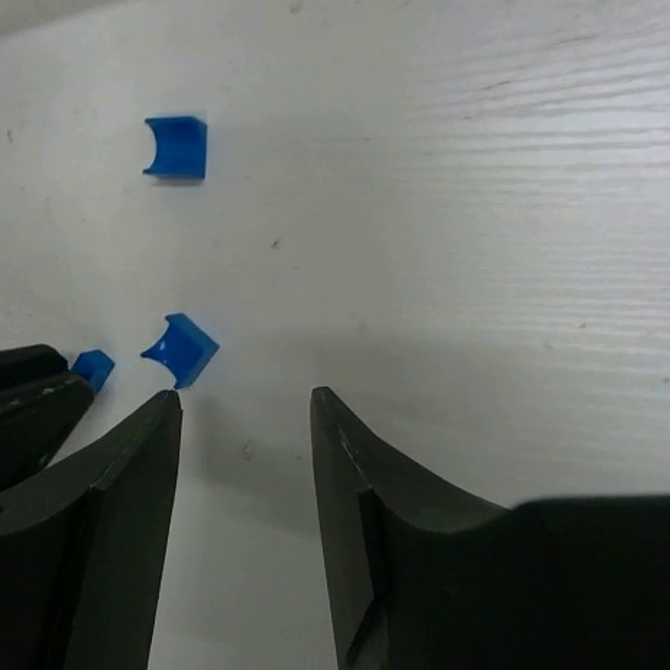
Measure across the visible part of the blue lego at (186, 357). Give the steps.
Physical span ≈ 1.6 cm
Edges: (162, 336), (201, 370)
Span in the image = √((201 - 162)² + (370 - 336)²) = 52 px
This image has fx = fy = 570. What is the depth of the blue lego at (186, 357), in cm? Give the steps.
Distance = focal length · physical span / span in the image = 570 · 1.6 / 52 = 17.5 cm
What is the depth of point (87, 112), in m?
0.180
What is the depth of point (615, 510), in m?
0.034
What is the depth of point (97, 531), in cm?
7.5
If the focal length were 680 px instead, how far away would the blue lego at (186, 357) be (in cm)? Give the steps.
Distance = focal length · physical span / span in the image = 680 · 1.6 / 52 = 20.9 cm
